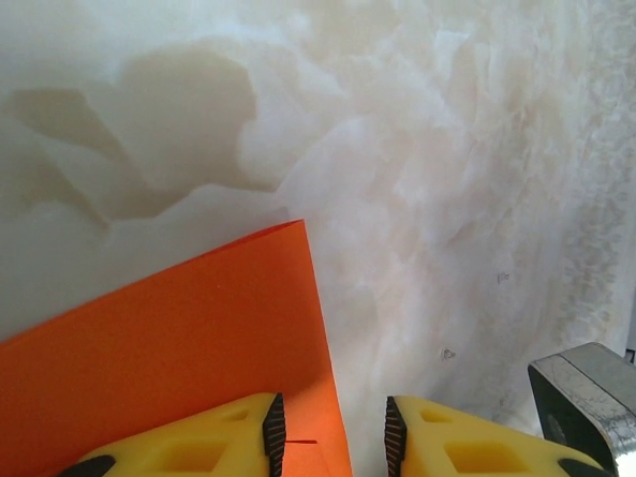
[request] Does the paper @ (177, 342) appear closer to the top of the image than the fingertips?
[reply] Yes.
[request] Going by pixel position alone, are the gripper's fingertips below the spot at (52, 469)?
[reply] No.
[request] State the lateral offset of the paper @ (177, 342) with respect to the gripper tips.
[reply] Left 2.8 centimetres.
